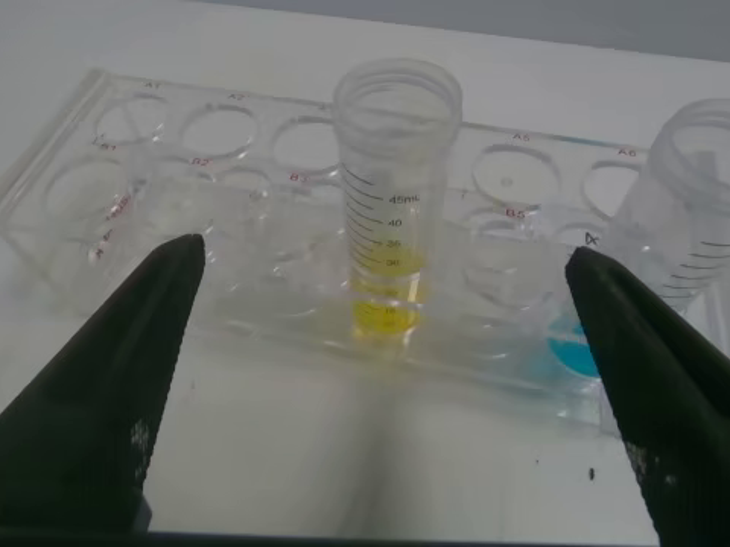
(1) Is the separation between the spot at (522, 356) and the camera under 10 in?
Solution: Yes.
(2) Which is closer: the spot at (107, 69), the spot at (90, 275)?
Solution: The spot at (90, 275).
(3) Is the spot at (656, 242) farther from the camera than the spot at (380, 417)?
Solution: No.
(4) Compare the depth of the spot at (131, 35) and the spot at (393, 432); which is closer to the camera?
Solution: The spot at (393, 432).
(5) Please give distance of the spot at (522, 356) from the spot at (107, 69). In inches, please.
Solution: 12 in.
